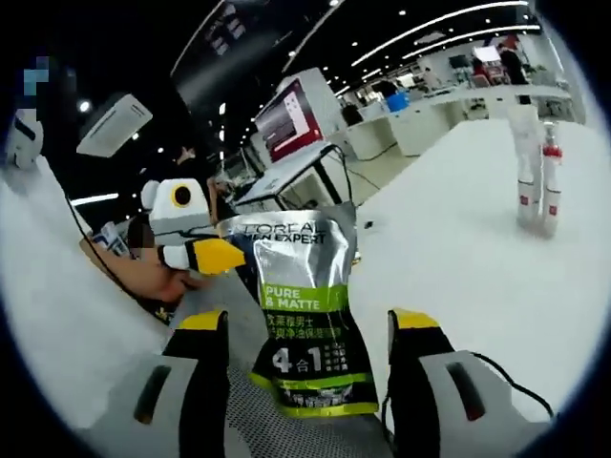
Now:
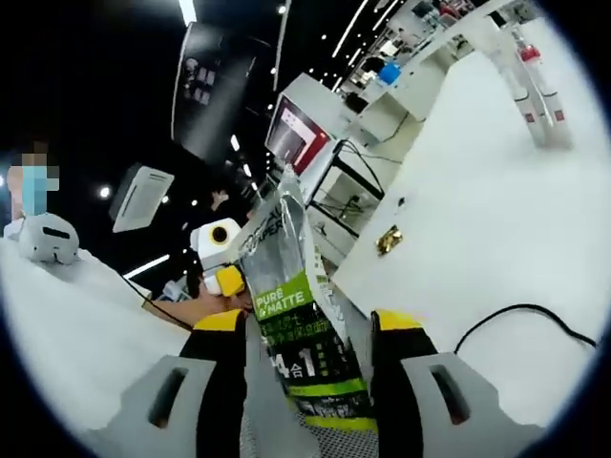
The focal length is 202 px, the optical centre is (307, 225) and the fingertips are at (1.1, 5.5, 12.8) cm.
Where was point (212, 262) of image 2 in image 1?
[172, 226]
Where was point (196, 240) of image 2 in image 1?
[153, 193]
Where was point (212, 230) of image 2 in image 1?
[176, 188]
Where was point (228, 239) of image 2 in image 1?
[190, 203]
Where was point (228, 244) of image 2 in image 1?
[189, 210]
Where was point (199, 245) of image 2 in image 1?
[156, 200]
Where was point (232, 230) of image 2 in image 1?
[196, 195]
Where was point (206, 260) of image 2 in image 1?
[166, 221]
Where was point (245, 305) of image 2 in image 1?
[187, 280]
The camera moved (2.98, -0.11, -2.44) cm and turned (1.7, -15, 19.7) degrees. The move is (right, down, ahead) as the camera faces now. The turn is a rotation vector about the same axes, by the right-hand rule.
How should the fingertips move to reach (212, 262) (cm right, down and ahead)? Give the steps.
Match in image 1: (172, 226)
Lens distortion: too large to triangulate
Estimated depth ≈ 25.4 cm
Right of the camera ≈ -13.1 cm
Down from the camera ≈ 5.2 cm
From the fingertips = (right, down, depth) − fingertips = (-13.1, 5.2, 25.4) − (1.1, 5.5, 12.8) = (-14.2, -0.3, 12.6) cm
Is that point where the fingertips would close? no
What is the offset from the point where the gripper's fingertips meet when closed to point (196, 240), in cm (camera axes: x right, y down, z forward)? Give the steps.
Match in image 1: (153, 193)
Lens distortion: too large to triangulate
Estimated depth ≈ 26.7 cm
Right of the camera ≈ -16.5 cm
Down from the camera ≈ 2.3 cm
From the fingertips = (right, down, depth) − fingertips = (-16.5, 2.3, 26.7) − (1.1, 5.5, 12.8) = (-17.6, -3.2, 13.9) cm
Is that point where the fingertips would close? no
